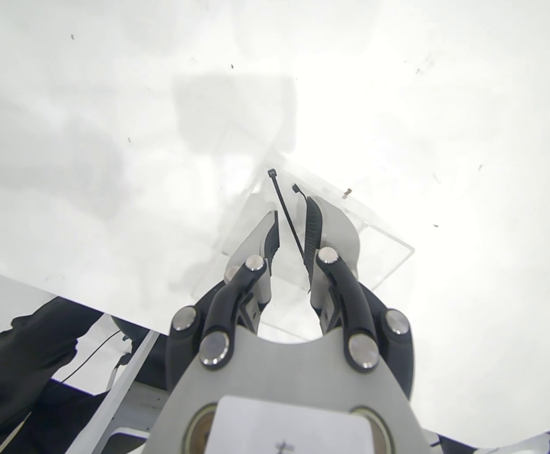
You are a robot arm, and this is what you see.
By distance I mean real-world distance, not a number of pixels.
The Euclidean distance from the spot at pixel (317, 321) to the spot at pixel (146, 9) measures 24.4 cm.
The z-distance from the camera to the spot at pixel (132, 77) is 10.5 cm.
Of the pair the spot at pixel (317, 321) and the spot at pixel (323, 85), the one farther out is the spot at pixel (317, 321).
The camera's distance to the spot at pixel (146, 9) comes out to 9.1 cm.
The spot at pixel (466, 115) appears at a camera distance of 10.2 cm.
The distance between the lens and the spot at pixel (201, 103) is 10.9 cm.
